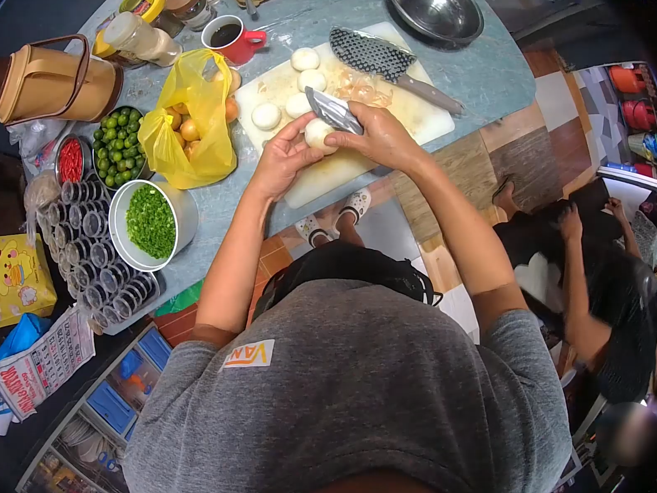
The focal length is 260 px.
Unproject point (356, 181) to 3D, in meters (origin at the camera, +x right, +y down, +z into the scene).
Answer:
(0.051, -0.115, 0.441)

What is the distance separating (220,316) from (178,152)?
21.9 centimetres

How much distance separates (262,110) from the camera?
0.36 metres

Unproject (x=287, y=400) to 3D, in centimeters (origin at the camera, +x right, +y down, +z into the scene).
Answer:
(-2.6, 10.8, 15.5)

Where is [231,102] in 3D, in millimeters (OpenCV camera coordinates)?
(-152, -235, 345)

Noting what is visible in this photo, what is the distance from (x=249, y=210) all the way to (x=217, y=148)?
122 millimetres

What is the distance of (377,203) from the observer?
1.24 meters

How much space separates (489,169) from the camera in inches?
45.81

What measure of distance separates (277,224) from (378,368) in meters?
0.35

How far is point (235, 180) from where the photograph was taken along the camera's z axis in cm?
44.3

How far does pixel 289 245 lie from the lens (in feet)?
4.24

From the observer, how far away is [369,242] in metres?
1.34

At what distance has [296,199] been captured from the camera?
0.44m

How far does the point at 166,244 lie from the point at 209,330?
0.709 feet

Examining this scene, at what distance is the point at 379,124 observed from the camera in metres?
0.27

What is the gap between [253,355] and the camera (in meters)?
0.19
